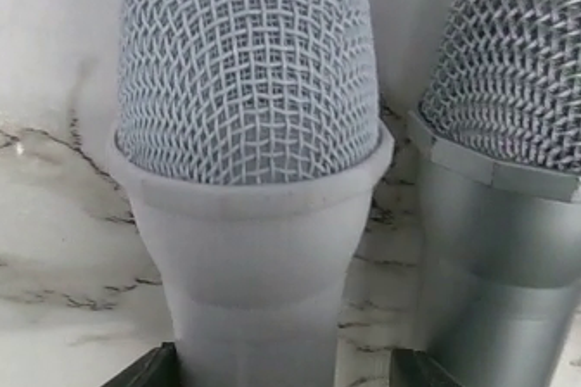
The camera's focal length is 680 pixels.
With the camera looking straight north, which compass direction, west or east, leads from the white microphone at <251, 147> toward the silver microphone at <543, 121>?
east

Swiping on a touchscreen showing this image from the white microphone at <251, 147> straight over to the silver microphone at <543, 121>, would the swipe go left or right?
right

